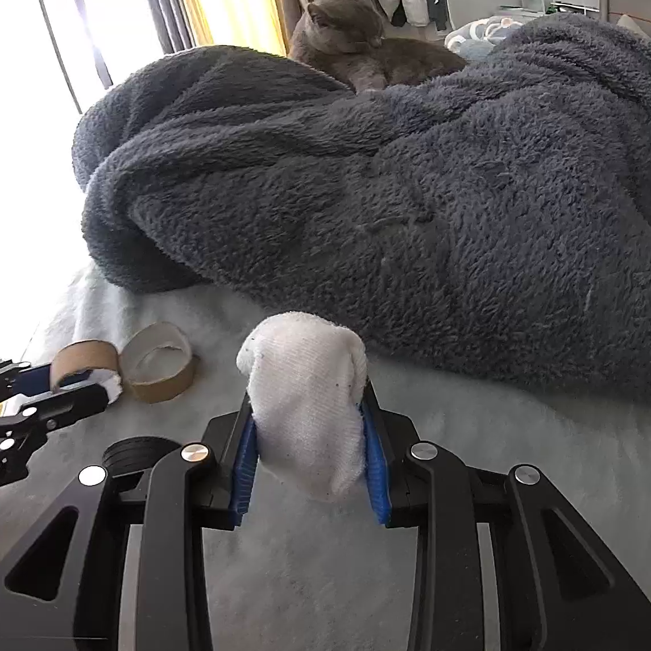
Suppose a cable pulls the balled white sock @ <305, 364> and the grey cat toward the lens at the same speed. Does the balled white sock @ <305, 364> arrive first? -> yes
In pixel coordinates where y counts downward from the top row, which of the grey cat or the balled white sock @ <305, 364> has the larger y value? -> the balled white sock
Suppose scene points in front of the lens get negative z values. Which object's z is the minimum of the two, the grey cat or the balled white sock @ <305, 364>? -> the grey cat
